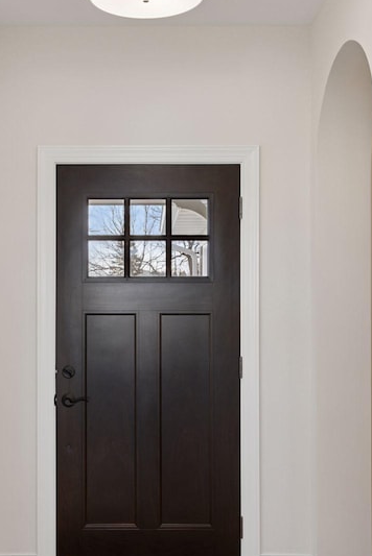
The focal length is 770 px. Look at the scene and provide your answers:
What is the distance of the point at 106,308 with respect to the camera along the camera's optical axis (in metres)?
3.71

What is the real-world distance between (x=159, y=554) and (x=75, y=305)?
1.28 meters

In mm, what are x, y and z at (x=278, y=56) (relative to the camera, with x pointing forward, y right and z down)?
(3714, 441, -1061)

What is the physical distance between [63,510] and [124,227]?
4.61ft

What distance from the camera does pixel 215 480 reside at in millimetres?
3723

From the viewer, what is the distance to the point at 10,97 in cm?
365

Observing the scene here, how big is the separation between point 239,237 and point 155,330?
2.01 ft

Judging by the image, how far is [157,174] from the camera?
373 cm

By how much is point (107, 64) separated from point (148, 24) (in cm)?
27

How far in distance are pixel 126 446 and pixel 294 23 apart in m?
2.18

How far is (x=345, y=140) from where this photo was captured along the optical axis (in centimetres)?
355

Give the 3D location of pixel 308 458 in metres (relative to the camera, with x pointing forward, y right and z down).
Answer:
(3.69, 0.58, 0.86)

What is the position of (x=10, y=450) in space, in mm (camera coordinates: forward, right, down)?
(3625, -838, 826)

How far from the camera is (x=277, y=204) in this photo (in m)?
3.72

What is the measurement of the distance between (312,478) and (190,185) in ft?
4.96

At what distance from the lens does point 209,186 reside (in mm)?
3743

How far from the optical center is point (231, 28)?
3.69 metres

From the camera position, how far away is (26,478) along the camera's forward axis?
363 centimetres
